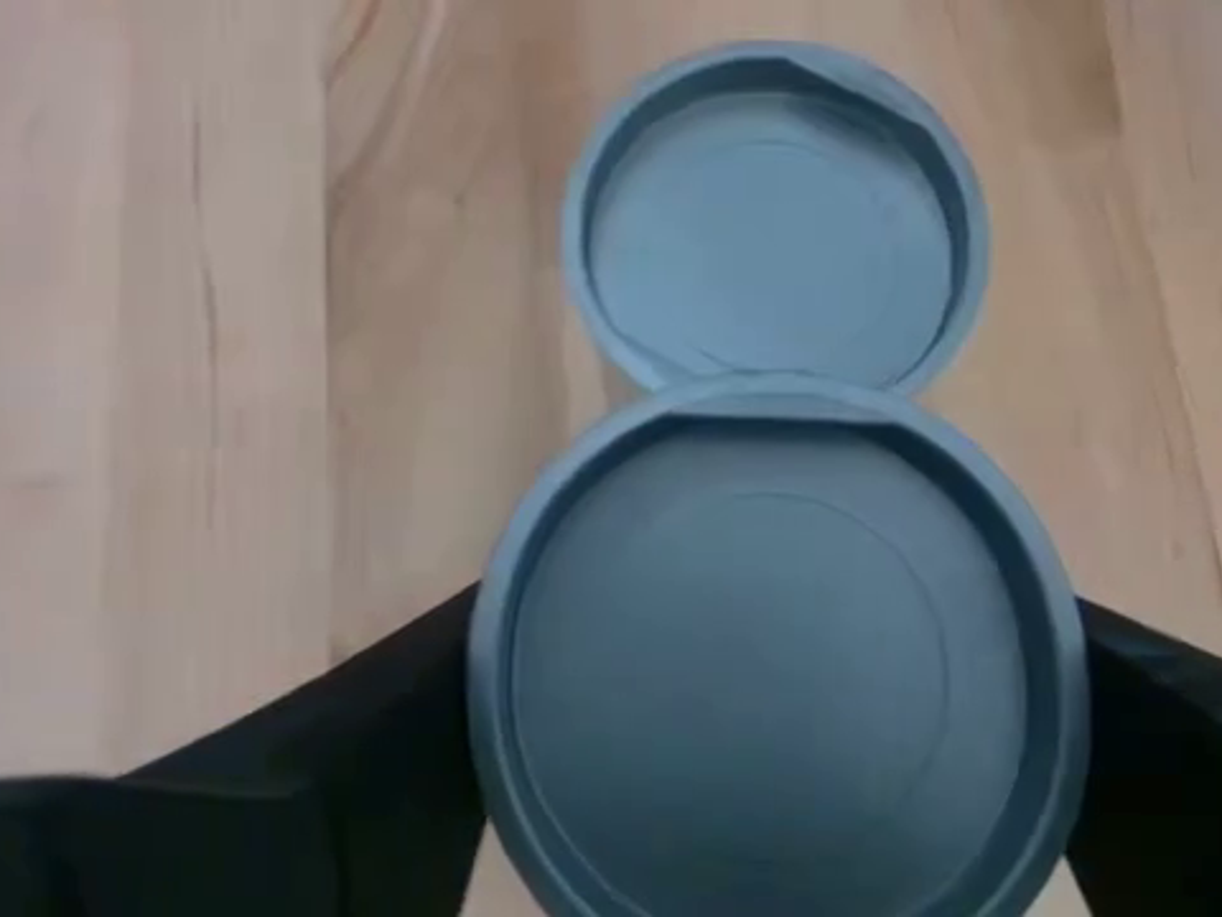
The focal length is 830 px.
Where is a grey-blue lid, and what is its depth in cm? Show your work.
Position in the image: (775, 212)
Endpoints: (563, 213), (983, 217)
Apparent size = sqrt((983 - 563)^2 + (217 - 213)^2) = 420 px
Physical size ≈ 6.3 cm
Depth = focal length * physical size / apparent size = 830 * 6.3 / 420 = 12.4 cm
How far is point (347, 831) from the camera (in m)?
0.061
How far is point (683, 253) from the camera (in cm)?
12.8
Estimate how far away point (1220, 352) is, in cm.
17.9
